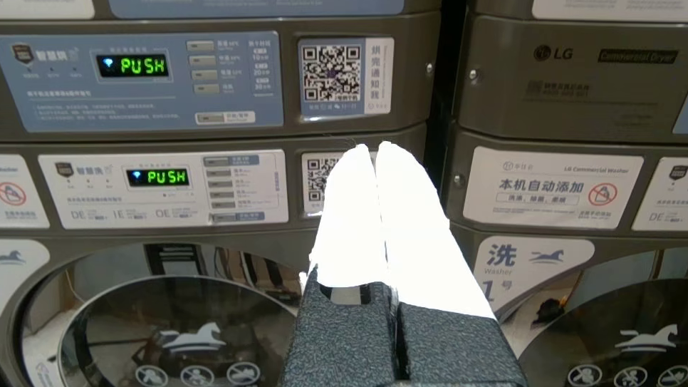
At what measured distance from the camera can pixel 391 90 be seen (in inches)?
20.20

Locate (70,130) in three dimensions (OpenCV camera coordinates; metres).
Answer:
(-0.302, -0.069, 0.505)

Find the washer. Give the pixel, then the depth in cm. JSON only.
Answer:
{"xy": [192, 341], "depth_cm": 73.4}

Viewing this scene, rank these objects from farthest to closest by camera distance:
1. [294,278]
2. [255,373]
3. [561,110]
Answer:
1. [255,373]
2. [294,278]
3. [561,110]

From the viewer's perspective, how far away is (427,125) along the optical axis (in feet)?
2.04

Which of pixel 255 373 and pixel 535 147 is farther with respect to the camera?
pixel 255 373

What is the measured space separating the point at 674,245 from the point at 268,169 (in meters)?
0.54

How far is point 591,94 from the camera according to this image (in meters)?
0.49

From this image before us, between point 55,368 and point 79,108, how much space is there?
0.47m

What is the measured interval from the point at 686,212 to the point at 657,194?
2.19 inches

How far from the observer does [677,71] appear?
18.85 inches

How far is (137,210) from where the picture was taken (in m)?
0.57

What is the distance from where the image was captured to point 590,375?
0.79m

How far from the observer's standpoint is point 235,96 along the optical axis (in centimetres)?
49.5

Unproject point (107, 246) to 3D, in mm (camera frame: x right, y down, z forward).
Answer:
(-307, 68, 600)

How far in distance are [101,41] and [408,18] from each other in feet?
1.01

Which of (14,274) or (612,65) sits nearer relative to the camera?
(612,65)

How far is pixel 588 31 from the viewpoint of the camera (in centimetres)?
45.8
